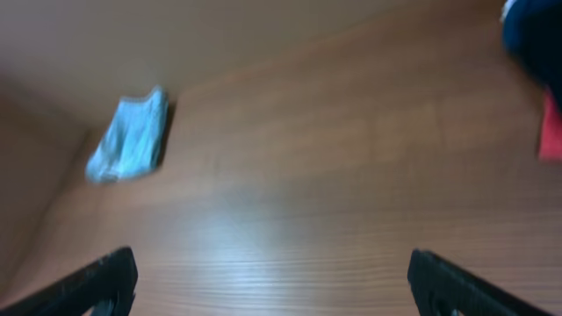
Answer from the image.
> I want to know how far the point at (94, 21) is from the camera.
About 67.5 cm.
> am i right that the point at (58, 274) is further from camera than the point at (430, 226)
yes
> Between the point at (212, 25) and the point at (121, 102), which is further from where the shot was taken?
It would be the point at (121, 102).
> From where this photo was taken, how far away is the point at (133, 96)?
About 90.2 cm from the camera.
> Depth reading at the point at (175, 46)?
73.4 cm or so.
